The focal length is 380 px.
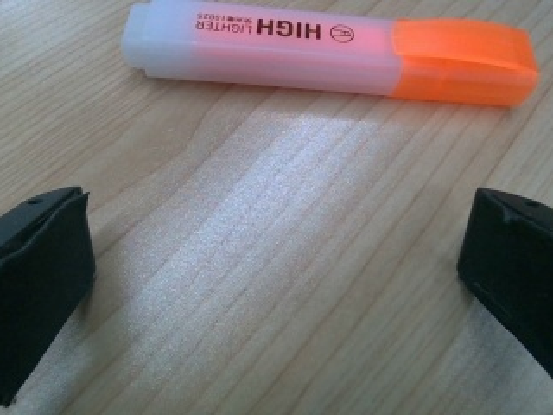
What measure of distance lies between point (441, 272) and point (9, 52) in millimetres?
146

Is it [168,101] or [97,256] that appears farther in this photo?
[168,101]

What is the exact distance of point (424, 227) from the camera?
103mm

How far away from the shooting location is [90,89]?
111 millimetres

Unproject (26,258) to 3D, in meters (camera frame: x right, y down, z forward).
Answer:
(-0.042, 0.009, 0.060)

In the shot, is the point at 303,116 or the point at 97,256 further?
the point at 303,116

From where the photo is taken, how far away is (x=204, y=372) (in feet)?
0.28

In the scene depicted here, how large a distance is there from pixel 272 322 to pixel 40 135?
8.4 centimetres

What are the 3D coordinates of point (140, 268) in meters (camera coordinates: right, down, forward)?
(-0.034, 0.015, 0.092)

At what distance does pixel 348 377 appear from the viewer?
0.09 meters

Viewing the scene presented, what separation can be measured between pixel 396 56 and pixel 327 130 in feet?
0.09

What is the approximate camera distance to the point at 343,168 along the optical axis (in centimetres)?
10.7

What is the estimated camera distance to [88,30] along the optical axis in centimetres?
12.1

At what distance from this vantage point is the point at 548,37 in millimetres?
134

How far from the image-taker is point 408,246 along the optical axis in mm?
100

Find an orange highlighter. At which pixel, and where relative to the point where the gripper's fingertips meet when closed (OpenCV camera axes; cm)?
(327, 52), offset (1.2, -5.0, -0.6)

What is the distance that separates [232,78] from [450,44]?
0.205ft
